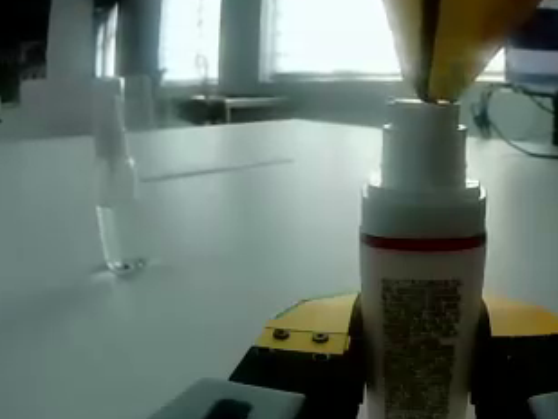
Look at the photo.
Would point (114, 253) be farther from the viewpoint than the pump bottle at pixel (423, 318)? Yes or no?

Yes.

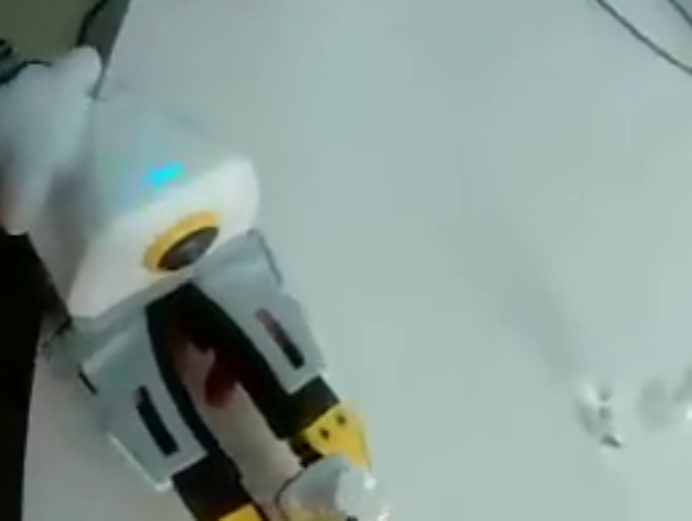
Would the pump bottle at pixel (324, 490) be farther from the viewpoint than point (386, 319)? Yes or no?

No.

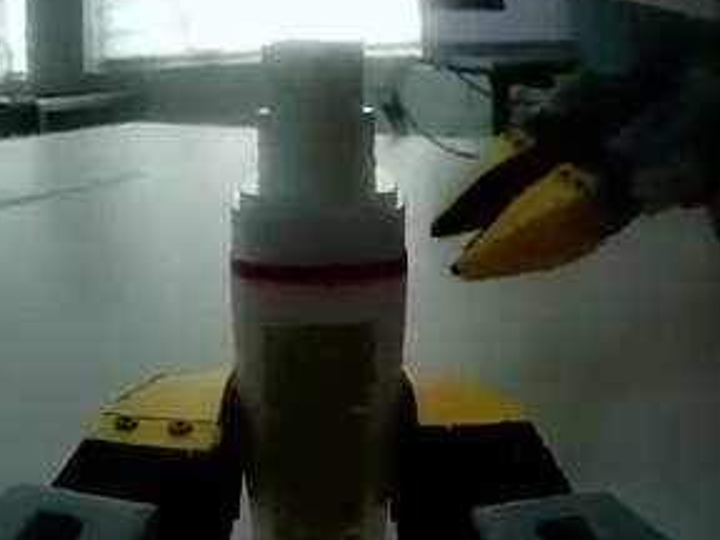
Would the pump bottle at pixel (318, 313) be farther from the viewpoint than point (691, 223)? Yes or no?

No.

